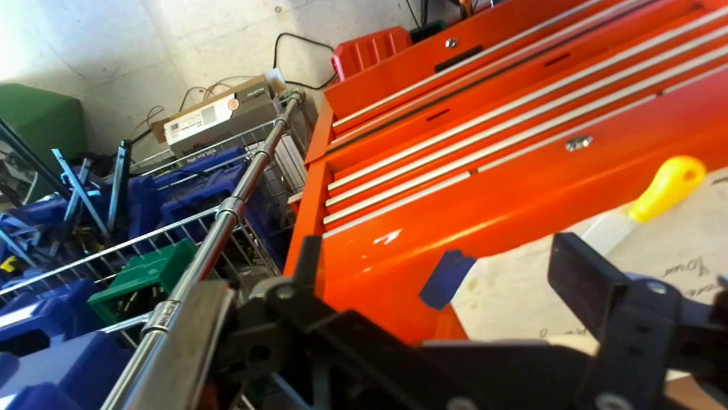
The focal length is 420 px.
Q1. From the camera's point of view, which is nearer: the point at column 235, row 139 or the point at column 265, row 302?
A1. The point at column 265, row 302

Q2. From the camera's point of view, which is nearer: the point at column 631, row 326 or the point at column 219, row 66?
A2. The point at column 631, row 326

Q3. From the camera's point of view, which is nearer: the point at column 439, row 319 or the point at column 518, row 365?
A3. The point at column 518, row 365

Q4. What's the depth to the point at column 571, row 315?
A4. 375 millimetres

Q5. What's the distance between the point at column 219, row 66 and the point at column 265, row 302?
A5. 1305 millimetres

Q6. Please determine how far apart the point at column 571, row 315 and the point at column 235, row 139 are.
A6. 919 millimetres

